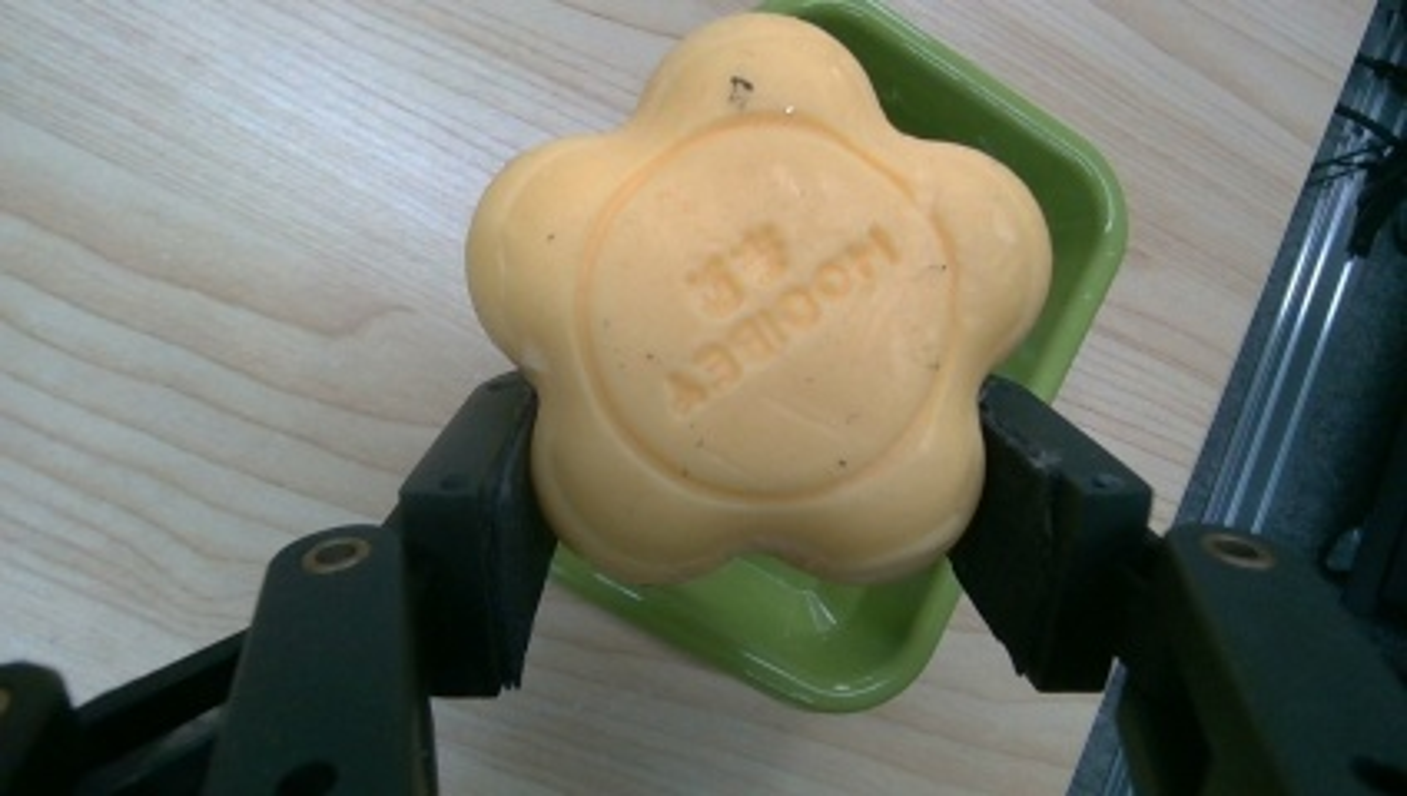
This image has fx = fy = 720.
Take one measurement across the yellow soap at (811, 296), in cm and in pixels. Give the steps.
Physical size ≈ 6.2 cm
Opposite edges: (476, 301), (1043, 293)
Size in the image = sqrt((1043 - 476)^2 + (301 - 293)^2) = 567 px
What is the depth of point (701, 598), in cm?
14.8
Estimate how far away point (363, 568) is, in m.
0.066
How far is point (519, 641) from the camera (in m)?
0.076
